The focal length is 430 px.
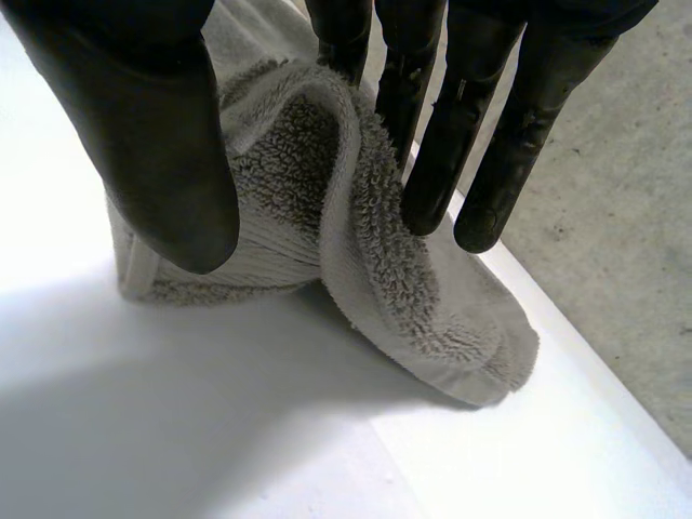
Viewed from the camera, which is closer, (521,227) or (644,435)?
(644,435)

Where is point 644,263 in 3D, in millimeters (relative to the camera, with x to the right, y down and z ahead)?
(413, 10, 575)

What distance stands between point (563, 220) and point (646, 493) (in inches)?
14.93

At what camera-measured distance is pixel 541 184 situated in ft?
2.112

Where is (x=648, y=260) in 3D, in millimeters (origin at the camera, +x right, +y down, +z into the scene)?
(415, 6, 572)

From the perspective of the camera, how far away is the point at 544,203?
2.106ft

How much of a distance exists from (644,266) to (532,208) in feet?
0.550

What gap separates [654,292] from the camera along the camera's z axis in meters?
0.570

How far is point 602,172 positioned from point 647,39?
0.585 feet

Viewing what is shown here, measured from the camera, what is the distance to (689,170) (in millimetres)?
544

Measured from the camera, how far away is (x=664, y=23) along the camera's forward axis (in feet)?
1.813

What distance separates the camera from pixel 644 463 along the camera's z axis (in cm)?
40.6

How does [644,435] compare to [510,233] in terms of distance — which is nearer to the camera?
[644,435]

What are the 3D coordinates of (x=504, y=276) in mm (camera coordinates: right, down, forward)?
(221, 28, 580)

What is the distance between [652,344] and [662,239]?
5.63 inches

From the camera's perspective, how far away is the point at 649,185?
0.568m

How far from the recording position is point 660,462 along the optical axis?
17.70 inches

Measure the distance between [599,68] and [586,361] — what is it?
40.6 cm

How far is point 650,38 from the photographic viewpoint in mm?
561

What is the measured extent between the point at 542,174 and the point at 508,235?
0.103 metres
